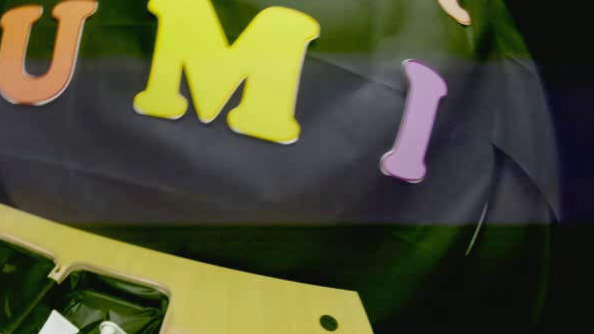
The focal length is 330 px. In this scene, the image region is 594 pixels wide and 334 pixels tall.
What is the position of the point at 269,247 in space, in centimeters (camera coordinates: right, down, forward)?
(-6.4, 22.8, 82.0)

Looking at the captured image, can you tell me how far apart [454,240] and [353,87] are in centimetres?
56.1

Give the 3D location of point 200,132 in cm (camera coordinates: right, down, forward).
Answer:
(-21.0, -9.1, 72.1)

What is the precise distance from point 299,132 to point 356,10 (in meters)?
0.367

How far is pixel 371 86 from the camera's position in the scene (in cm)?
73.4

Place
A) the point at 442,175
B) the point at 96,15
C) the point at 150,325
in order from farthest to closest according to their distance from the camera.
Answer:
the point at 442,175 > the point at 96,15 > the point at 150,325

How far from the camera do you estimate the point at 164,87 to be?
687mm

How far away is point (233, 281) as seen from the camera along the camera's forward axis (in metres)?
0.720

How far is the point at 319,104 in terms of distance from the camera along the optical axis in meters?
0.729

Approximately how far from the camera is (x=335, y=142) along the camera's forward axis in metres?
0.753

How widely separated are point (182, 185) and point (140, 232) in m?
0.191

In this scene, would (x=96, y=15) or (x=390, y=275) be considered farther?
(x=390, y=275)

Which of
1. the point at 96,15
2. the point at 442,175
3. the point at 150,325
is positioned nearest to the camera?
the point at 150,325

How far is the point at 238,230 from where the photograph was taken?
797 millimetres

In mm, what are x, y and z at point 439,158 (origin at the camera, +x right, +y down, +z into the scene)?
(378, -42, 809)

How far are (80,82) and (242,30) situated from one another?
397 mm

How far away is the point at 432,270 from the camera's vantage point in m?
0.913

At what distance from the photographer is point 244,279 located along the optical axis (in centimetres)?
74.1

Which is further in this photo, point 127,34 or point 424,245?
point 424,245

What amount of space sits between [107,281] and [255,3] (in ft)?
2.412

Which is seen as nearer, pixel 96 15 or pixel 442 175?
pixel 96 15

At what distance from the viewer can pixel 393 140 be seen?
0.769 metres

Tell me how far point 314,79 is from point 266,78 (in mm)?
103
